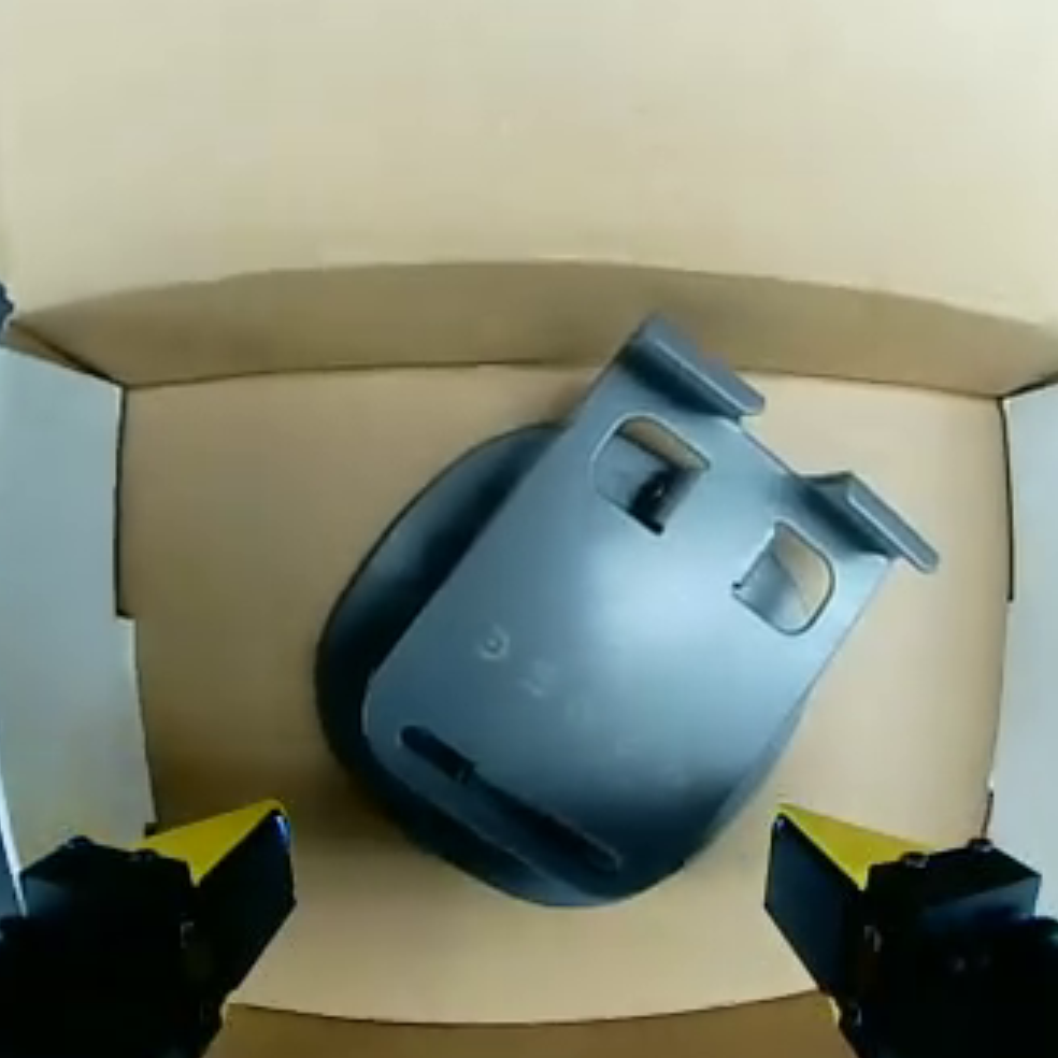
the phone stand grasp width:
71 millimeters
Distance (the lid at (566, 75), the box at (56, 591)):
113 millimeters
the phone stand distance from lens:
97 millimeters
